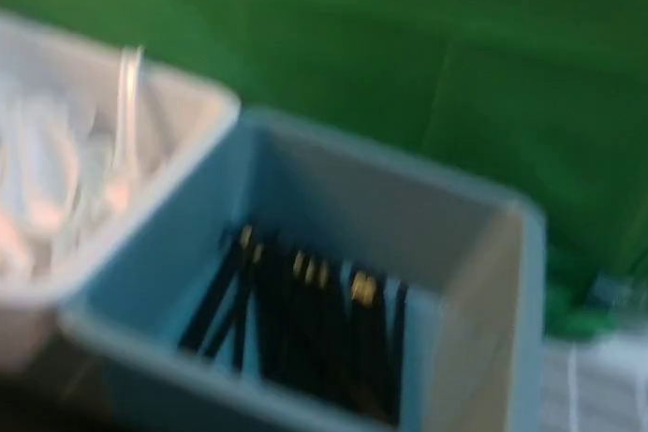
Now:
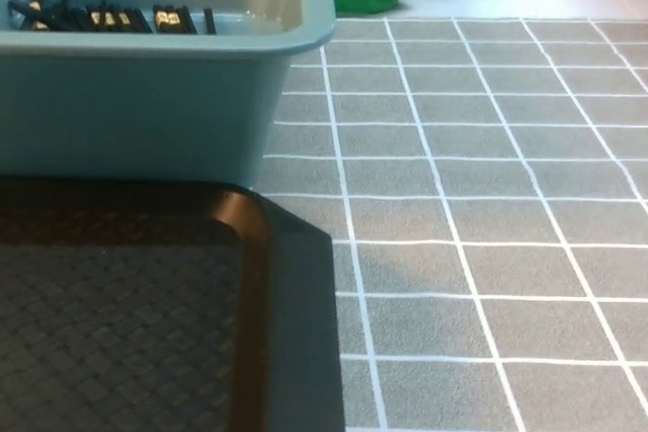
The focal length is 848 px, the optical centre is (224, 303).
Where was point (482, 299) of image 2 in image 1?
out of view
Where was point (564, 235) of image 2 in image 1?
out of view
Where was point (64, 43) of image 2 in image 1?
[273, 419]
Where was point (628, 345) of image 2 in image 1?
out of view
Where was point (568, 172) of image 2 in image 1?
out of view
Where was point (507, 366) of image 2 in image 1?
out of view
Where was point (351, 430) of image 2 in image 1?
out of view
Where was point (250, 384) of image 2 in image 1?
out of view
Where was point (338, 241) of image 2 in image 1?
out of view
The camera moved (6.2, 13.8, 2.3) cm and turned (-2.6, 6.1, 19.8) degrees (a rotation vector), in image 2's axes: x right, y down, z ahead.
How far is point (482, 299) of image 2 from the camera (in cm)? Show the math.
Match in image 1: out of view, so can't triangulate
Depth ≈ 36.6 cm
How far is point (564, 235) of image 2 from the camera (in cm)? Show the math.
Match in image 1: out of view, so can't triangulate
Depth ≈ 40.2 cm
